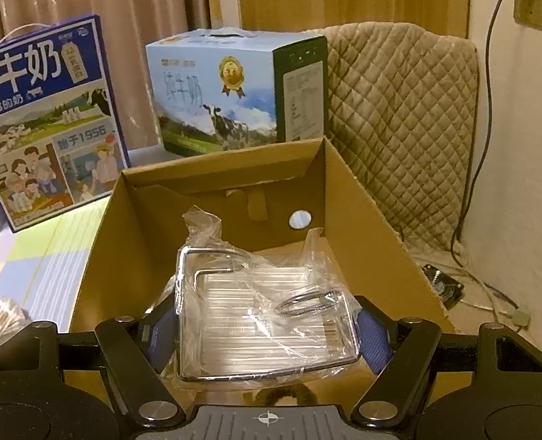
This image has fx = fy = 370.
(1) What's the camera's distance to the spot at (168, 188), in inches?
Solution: 14.5
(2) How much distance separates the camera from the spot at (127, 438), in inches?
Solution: 2.0
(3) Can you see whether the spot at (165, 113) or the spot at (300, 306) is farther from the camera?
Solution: spot at (165, 113)
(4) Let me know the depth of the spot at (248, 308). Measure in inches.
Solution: 5.0
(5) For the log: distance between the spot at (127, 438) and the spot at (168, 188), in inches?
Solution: 13.1
